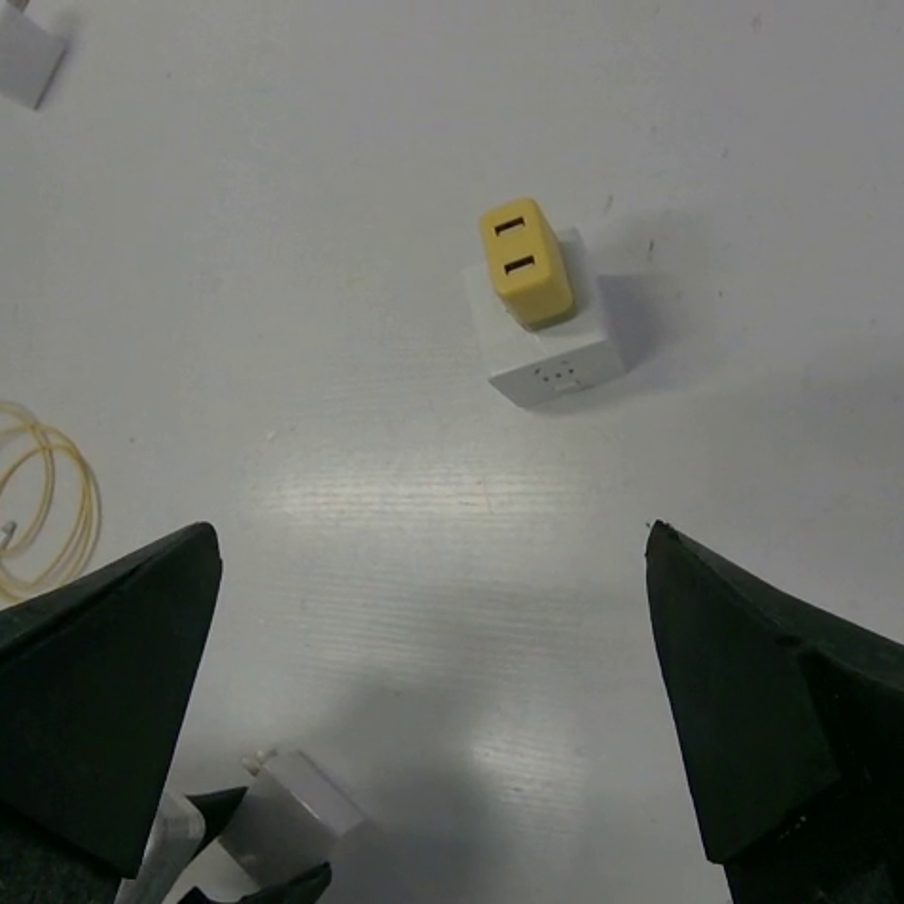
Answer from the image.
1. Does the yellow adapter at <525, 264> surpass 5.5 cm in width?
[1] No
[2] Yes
1
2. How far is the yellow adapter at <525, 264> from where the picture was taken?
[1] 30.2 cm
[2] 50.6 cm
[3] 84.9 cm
1
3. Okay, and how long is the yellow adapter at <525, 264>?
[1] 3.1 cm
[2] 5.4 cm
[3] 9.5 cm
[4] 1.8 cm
2
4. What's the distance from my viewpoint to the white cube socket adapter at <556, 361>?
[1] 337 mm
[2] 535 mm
1
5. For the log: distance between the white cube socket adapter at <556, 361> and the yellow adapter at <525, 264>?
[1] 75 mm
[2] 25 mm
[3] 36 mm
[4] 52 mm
4
